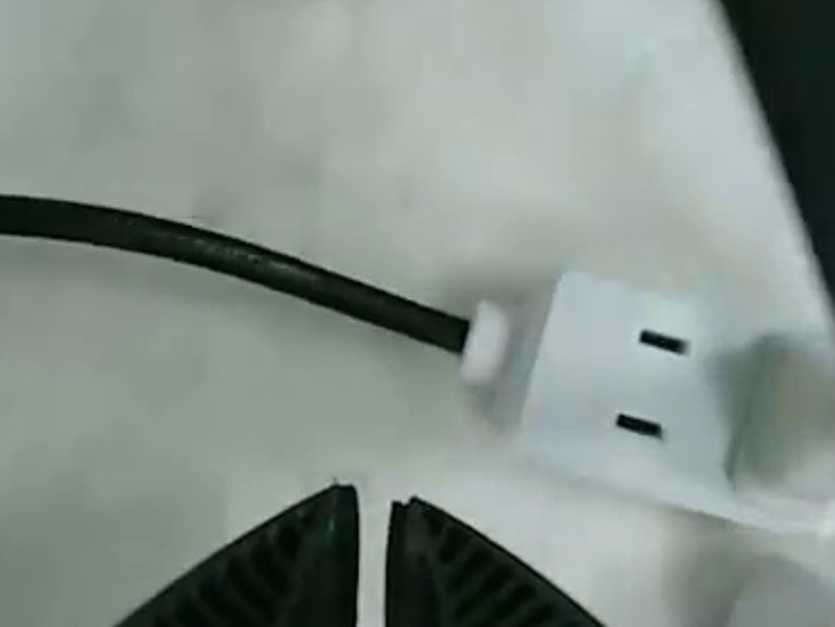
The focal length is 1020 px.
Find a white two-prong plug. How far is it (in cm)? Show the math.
Pixel: (642, 393)
Edge pixels: (641, 494), (692, 305)
Apparent size = sqrt((692 - 641)**2 + (494 - 305)**2) = 196 px
Actual size ~ 2.9 cm
Depth = focal length * actual size / apparent size = 1020 * 2.9 / 196 = 15.1 cm
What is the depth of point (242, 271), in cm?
15.3
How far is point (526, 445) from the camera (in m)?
0.152
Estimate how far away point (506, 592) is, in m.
0.113
